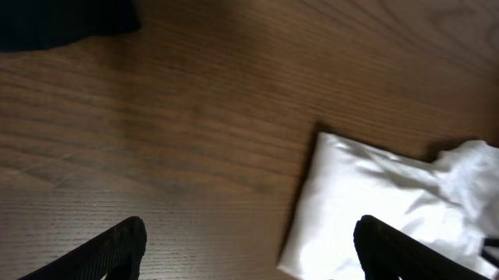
The left/right displacement of the white cloth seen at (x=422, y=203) relative to the tool tip is 212 mm right.
The left/right displacement of the black garment seen at (x=44, y=24) relative to the tool tip is 133 mm left.
Counting only the direction the gripper points, the black garment seen at (x=44, y=24) is ahead of the jaw tips by 106 mm.
